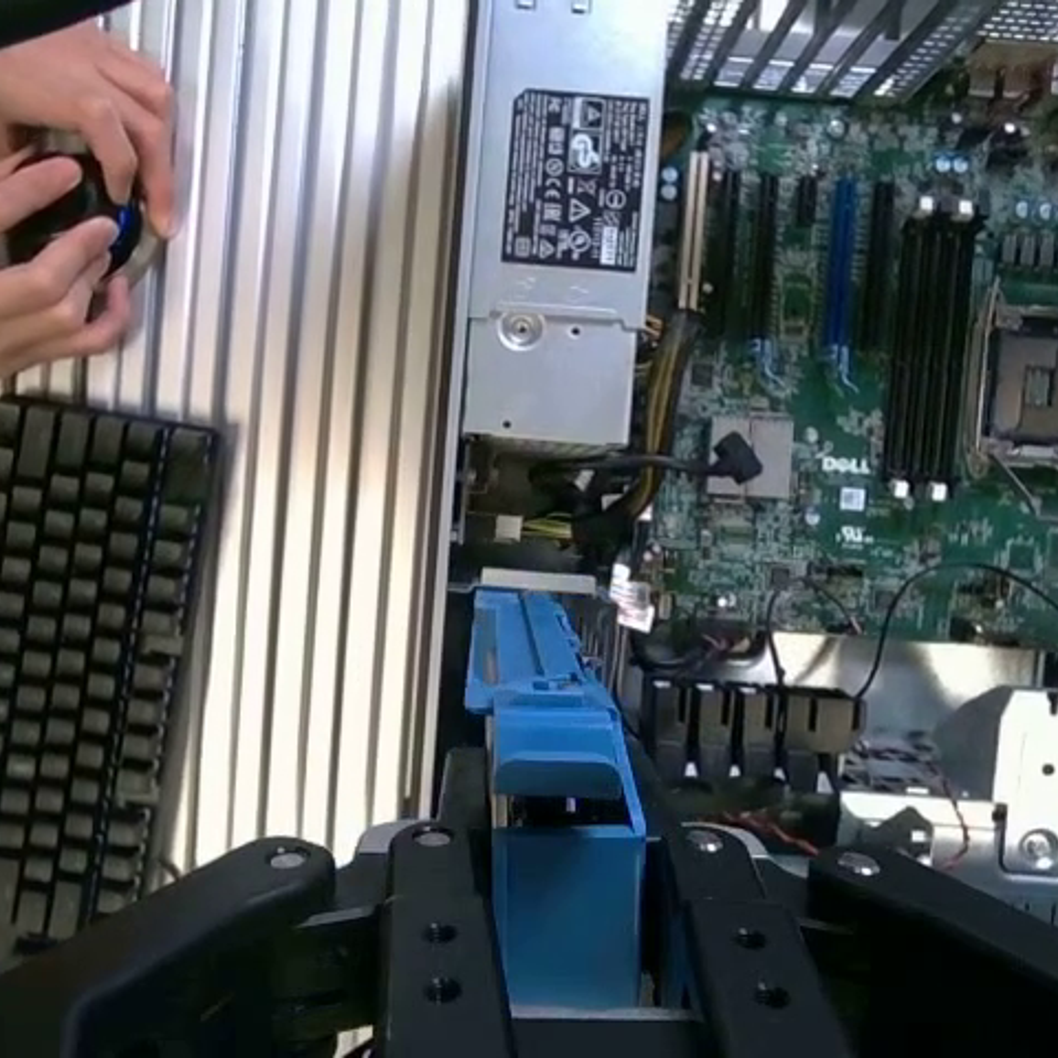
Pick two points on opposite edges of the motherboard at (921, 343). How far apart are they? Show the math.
Actual size: about 25.6 cm
Opposite edges: (916, 571), (928, 102)
Size in the image = sqrt((928 - 916)^2 + (571 - 102)^2) = 469 px
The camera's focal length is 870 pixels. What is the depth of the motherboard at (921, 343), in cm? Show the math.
Depth = focal length * actual size / size in the image = 870 * 25.6 / 469 = 47.5 cm
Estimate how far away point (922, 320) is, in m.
0.47
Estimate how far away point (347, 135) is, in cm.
49.1
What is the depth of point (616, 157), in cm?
32.1
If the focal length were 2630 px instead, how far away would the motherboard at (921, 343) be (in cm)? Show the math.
Depth = focal length * actual size / size in the image = 2630 * 25.6 / 469 = 143.6 cm
